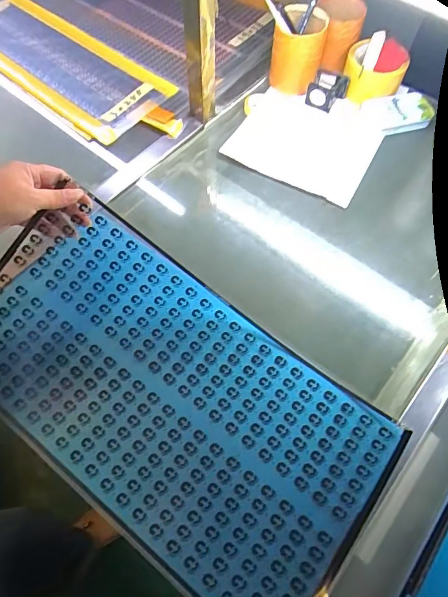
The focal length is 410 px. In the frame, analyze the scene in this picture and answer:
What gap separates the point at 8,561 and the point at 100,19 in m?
1.028

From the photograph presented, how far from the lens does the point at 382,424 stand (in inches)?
17.66

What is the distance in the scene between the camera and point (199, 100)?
2.103ft

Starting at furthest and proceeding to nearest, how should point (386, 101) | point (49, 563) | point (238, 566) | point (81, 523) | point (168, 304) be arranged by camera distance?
point (81, 523) > point (49, 563) > point (386, 101) > point (168, 304) > point (238, 566)

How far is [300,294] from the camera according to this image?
0.538 metres

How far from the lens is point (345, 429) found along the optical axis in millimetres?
449

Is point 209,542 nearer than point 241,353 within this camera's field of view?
Yes

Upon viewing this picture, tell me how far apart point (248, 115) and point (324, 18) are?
7.12 inches

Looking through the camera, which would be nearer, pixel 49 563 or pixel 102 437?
pixel 102 437

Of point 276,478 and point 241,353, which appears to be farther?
point 241,353

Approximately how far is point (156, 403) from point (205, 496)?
0.368 ft

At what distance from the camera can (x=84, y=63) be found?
28.83 inches

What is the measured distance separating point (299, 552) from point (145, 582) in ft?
2.543

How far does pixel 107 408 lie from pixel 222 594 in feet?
0.710

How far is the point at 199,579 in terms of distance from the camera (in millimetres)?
388

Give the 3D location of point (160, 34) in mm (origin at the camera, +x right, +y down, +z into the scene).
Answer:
(-132, -546, 843)

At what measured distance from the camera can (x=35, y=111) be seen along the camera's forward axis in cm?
106.2

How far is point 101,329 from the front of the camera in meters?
0.494

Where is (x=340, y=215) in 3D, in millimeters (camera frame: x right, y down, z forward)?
(166, -119, 584)

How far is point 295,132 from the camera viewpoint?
698mm

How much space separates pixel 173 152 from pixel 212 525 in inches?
20.94

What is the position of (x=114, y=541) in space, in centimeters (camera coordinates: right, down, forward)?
(-27.8, 62.0, 103.9)

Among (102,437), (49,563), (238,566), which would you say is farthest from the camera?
(49,563)
